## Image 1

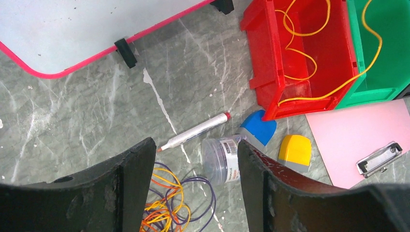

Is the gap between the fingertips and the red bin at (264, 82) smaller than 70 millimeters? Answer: Nope.
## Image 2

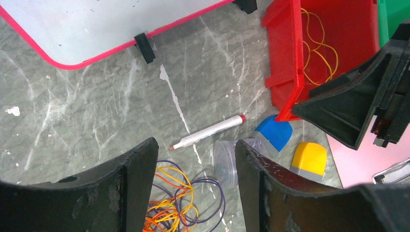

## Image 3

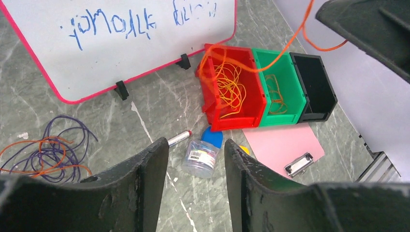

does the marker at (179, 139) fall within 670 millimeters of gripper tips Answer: Yep.
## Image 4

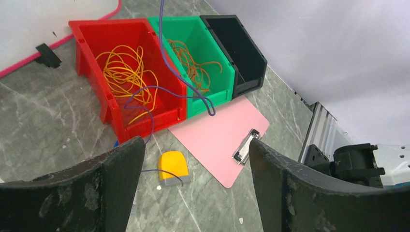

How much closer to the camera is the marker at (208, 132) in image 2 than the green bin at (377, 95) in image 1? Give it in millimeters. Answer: 47 millimeters.
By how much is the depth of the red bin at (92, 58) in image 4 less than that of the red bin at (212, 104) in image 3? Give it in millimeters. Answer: 147 millimeters.
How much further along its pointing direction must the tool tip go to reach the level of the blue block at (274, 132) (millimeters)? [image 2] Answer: 85 millimeters.
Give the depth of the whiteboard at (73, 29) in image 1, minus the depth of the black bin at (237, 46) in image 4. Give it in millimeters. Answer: -302 millimeters.
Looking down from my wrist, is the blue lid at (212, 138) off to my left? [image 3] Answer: Nope.
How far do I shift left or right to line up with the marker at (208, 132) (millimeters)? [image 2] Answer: Right 10 millimeters.
